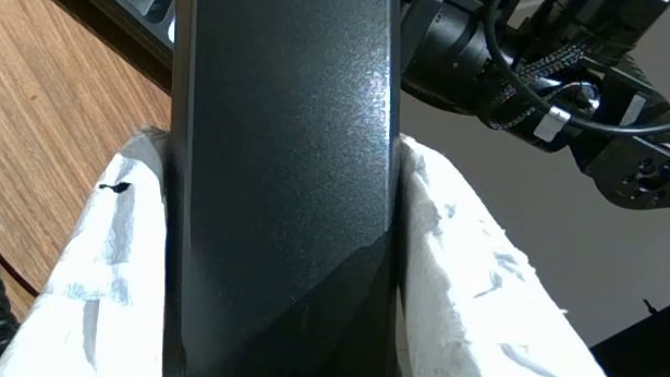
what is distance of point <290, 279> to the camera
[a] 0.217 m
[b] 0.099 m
[b]
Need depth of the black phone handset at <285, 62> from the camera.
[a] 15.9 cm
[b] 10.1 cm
[b]
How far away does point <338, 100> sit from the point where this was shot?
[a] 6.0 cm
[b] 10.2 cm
[b]
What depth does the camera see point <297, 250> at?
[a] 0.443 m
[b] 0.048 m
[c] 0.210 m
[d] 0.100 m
[d]
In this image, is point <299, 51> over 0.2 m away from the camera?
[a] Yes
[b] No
[b]
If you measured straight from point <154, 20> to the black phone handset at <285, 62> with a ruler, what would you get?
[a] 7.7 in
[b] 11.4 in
[b]
